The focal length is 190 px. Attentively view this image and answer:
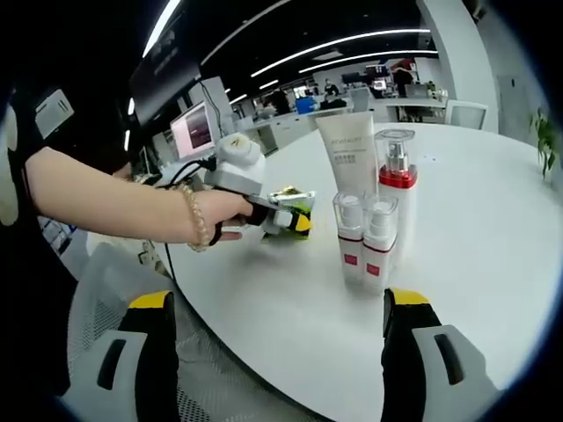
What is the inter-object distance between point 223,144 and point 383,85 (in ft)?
17.207

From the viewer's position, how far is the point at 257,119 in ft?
13.486

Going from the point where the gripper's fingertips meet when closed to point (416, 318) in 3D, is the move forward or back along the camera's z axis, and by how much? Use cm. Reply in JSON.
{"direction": "back", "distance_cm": 7.1}

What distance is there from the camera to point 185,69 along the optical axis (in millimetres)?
476

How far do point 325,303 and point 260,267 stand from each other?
0.127 metres

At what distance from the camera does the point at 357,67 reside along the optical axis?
11.479 feet

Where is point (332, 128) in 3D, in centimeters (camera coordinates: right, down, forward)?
(5.6, -8.6, 17.3)

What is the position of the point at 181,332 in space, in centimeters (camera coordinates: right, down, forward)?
(-14.5, 18.1, 20.8)

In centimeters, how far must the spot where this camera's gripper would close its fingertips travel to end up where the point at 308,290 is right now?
11.8

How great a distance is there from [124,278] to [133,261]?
0.068 metres

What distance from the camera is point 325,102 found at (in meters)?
2.396

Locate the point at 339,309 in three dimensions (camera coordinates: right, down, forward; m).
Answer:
(0.072, 0.116, 0.193)

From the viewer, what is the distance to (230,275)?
0.988 feet

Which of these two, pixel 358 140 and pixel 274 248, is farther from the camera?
pixel 274 248

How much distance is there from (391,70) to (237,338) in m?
5.520

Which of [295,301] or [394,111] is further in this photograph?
[394,111]

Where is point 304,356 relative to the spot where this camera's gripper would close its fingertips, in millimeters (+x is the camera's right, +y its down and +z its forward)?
(17, 101, 28)

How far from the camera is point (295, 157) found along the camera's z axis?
0.739 meters

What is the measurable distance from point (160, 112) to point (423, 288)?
42.45 inches

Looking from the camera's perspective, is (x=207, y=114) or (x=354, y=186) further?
(x=207, y=114)

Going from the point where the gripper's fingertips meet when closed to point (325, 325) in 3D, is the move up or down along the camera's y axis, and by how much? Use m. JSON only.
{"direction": "down", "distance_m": 0.075}

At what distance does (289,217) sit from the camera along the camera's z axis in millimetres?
288

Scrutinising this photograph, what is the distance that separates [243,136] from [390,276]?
26.5 centimetres

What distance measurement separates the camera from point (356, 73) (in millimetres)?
3630

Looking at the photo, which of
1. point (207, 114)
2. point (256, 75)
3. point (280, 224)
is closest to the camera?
point (280, 224)

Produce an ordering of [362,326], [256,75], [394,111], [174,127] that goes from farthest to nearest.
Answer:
[256,75], [394,111], [174,127], [362,326]

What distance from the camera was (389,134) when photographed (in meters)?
0.145
